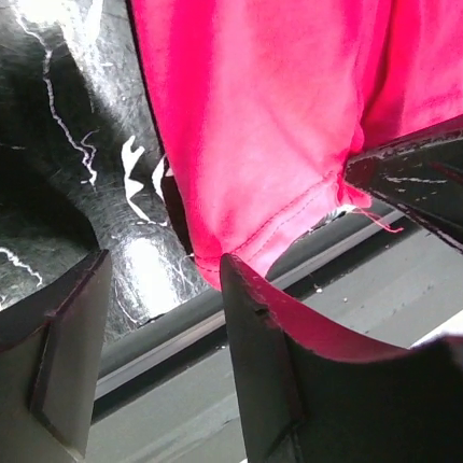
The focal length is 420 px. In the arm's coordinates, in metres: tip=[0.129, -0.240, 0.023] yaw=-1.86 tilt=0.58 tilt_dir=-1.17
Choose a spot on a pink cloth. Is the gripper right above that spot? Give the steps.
Pink cloth: pixel (292, 58)
Going straight down, the gripper lands at: (146, 240)
Error right in the picture: about 0.050 m
Error up in the picture: about 0.066 m
Picture right, in the arm's axes = (cos(yaw), sin(yaw)) = (cos(-1.86), sin(-1.86)) = (-0.285, -0.958)
Picture up, in the arm's axes = (-sin(yaw), cos(yaw)) = (0.958, -0.285)
Move = error right * picture right + error up * picture up = 0.050 * (-0.285, -0.958) + 0.066 * (0.958, -0.285) = (0.049, -0.067) m
Target = tip + move = (0.129, -0.240) + (0.049, -0.067) = (0.178, -0.307) m
Length of the move = sqrt(0.049^2 + (-0.067)^2) = 0.083 m
Lined up (within 0.02 m)? 0.083 >= 0.02, so no
